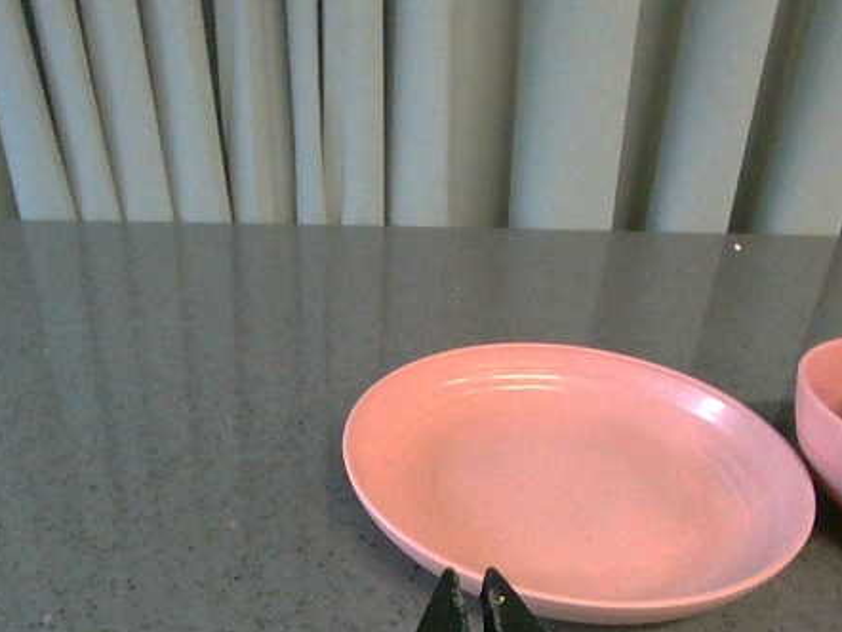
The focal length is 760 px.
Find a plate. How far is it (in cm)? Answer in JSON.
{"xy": [629, 495], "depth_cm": 33.1}
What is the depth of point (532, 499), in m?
0.33
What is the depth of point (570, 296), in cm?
56.9
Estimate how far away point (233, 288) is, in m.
0.56
